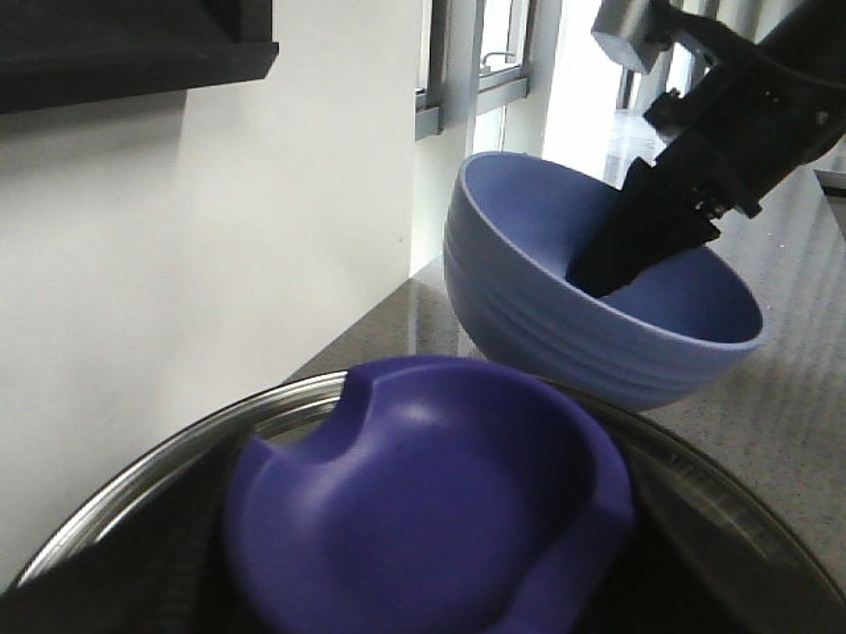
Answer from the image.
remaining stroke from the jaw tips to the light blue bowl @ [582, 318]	12.7 cm
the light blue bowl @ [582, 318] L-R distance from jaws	right by 6.2 cm
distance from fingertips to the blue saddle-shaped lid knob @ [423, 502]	1.8 cm
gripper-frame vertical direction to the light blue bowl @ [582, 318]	down
